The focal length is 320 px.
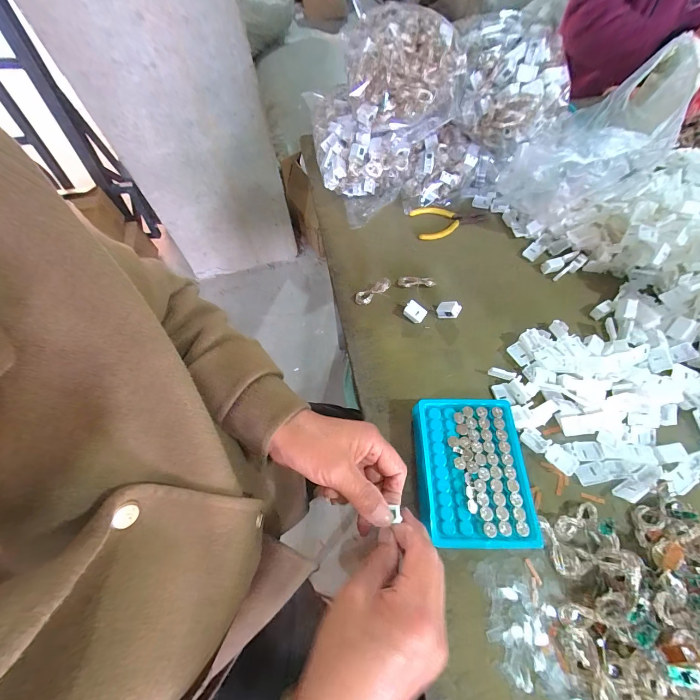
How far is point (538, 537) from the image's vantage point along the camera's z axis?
0.271 m

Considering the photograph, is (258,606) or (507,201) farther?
(507,201)

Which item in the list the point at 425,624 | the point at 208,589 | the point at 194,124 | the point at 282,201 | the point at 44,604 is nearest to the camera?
the point at 44,604

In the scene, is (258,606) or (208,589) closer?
(208,589)

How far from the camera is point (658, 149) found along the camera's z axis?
14.21 inches

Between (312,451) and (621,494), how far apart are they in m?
0.305

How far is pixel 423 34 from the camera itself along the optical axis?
1.184 ft

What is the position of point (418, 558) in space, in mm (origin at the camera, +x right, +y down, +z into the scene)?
(46, 141, 215)

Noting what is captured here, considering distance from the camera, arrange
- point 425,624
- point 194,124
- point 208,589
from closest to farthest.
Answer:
point 425,624
point 208,589
point 194,124

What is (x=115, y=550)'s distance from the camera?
18.3 centimetres

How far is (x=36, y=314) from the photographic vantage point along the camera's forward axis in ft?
0.546

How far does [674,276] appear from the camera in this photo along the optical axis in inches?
15.41

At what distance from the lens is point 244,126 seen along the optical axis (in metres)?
0.886

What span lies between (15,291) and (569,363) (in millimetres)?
467

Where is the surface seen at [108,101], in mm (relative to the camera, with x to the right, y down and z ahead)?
(-567, -583, 743)

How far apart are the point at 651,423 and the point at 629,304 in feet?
0.472

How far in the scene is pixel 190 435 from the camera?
219mm

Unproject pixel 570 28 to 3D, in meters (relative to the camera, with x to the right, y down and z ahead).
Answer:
(0.505, -0.737, 0.725)

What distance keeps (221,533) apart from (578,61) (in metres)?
1.168

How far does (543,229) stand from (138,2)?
0.865 meters

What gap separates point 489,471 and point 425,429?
6.8cm

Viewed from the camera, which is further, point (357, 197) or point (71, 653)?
point (357, 197)

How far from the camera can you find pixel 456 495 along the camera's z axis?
0.291 metres
